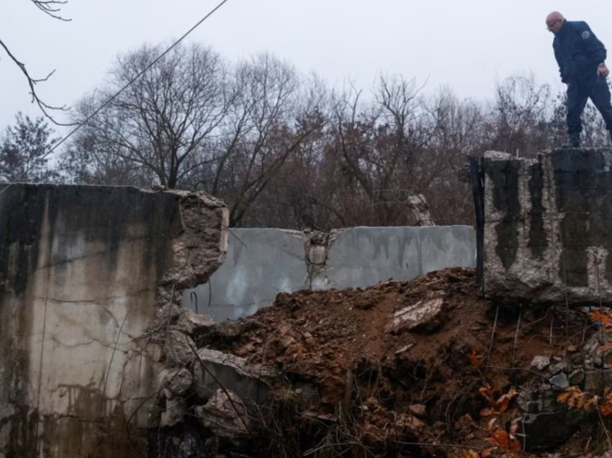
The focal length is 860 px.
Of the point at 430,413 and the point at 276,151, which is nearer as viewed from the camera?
the point at 430,413

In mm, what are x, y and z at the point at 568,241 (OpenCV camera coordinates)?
(1888, 91, 6188)

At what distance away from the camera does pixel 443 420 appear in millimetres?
5898

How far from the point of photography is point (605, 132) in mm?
19891

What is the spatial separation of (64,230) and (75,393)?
1243 millimetres

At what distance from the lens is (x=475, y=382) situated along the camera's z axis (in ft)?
19.5

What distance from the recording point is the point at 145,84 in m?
24.4

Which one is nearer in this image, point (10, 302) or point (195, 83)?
point (10, 302)

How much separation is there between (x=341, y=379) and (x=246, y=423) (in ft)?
2.44

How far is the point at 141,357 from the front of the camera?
21.4 feet

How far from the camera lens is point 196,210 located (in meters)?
6.66

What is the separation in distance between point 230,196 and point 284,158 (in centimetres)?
181

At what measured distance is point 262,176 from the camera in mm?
23859

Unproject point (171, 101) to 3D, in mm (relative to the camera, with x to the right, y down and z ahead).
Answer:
(-3811, -3606, 24406)

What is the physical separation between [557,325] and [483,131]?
18.9 metres

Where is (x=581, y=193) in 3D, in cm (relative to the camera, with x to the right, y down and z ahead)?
(199, -26, 621)

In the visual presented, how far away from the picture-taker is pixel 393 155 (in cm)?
2331

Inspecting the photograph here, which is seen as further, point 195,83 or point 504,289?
point 195,83

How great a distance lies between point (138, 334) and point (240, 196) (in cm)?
1691

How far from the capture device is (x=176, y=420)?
6305 millimetres

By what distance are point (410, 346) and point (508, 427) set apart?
100 centimetres
